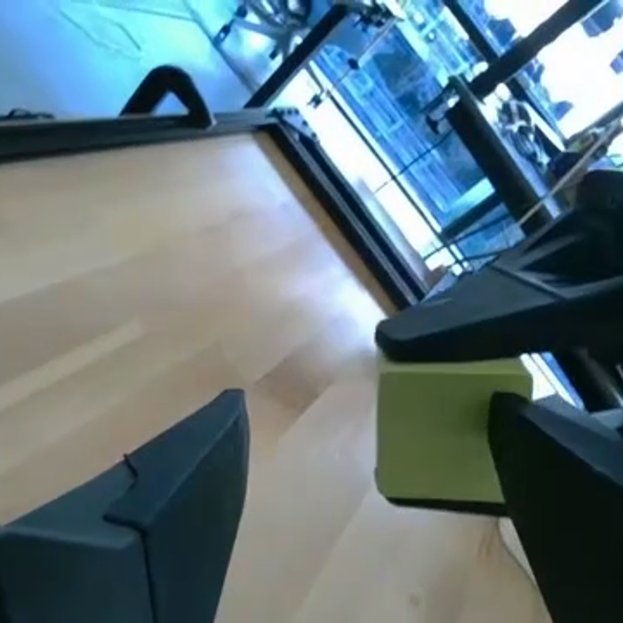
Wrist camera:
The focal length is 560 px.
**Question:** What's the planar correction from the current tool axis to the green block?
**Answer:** Right: 1.7 centimeters, then down: 1.5 centimeters.

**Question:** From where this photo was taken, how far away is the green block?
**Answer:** ~12.0 centimeters.

